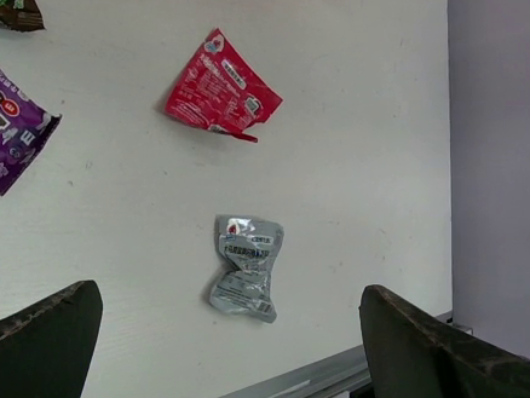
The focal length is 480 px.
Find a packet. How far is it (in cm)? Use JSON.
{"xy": [247, 241], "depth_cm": 43.3}
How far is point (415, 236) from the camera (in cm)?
70.3
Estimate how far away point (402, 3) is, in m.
0.670
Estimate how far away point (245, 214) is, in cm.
45.2
